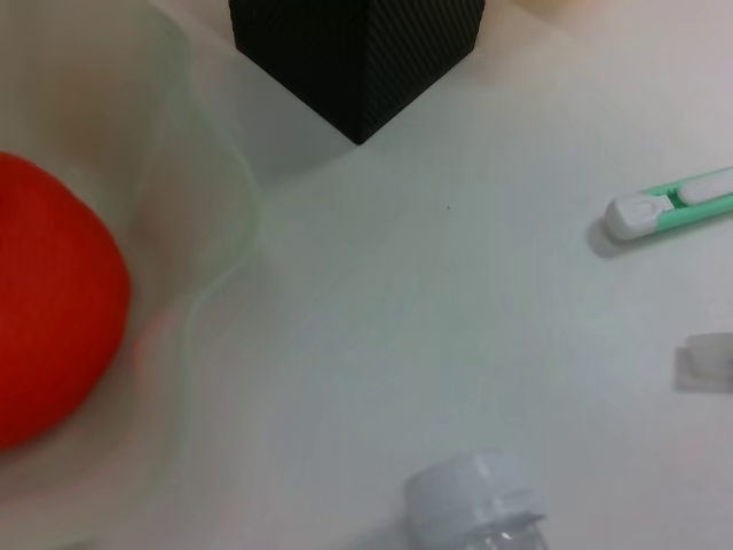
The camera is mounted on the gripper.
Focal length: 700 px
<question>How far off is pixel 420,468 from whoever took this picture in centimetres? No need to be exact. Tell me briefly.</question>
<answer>Pixel 420,468 appears at a camera distance of 21 centimeters.</answer>
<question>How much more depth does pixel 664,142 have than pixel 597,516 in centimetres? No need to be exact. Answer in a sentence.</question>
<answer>Seen from the camera, pixel 664,142 lies further off than pixel 597,516 by about 6 centimeters.</answer>
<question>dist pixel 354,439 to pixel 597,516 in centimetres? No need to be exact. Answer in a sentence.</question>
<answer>The segment joining pixel 354,439 and pixel 597,516 has a length of 8 centimeters.</answer>
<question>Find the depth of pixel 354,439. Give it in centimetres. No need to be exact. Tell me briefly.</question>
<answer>The z-distance from the camera to pixel 354,439 is 22 centimeters.</answer>
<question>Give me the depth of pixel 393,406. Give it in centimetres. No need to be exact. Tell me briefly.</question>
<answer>The camera depth at pixel 393,406 is 22 centimeters.</answer>
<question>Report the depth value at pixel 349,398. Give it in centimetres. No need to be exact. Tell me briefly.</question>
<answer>Measured from the camera, pixel 349,398 is 22 centimeters away.</answer>
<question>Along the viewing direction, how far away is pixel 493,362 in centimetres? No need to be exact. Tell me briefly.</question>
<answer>The camera is separated from pixel 493,362 by 23 centimeters.</answer>
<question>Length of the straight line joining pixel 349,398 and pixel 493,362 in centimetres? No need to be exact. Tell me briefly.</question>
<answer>As the crow flies, pixel 349,398 to pixel 493,362 is 5 centimeters.</answer>
